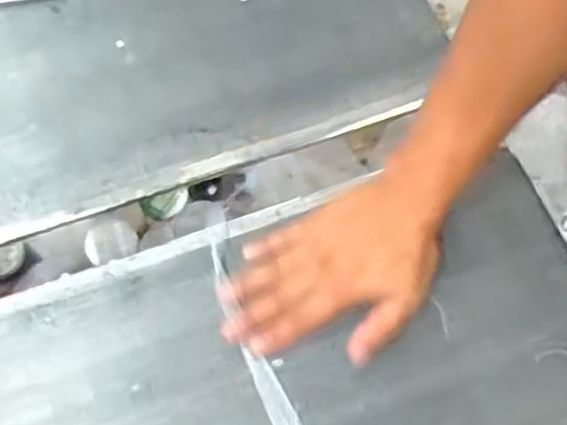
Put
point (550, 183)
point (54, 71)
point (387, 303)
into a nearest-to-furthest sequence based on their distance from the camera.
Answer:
point (387, 303)
point (54, 71)
point (550, 183)

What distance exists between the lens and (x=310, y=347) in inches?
20.03

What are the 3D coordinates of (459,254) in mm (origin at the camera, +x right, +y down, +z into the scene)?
(144, 34, 533)

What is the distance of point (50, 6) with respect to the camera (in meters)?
0.65

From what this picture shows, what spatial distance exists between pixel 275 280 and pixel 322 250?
47 millimetres

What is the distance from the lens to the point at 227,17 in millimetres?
643

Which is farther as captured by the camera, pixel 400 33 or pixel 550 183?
pixel 550 183

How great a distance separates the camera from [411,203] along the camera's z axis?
47.1 centimetres

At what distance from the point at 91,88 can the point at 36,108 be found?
0.05 meters

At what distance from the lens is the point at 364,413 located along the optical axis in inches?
19.24

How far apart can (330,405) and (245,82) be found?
0.981 ft

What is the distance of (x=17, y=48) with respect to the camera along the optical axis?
2.063 ft

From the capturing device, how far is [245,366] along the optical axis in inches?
19.78

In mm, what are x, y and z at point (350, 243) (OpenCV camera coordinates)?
(51, 23, 489)

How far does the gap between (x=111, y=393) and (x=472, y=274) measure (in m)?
0.30

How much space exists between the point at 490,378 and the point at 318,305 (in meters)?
0.14

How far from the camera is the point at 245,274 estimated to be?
522mm

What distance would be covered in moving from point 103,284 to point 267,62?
253mm

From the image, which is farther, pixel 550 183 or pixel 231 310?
pixel 550 183

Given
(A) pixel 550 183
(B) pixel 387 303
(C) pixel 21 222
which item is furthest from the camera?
(A) pixel 550 183

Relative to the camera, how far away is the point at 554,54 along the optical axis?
397 mm

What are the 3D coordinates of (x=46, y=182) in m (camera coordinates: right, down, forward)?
(-0.203, -0.026, 0.566)

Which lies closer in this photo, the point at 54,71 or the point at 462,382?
the point at 462,382
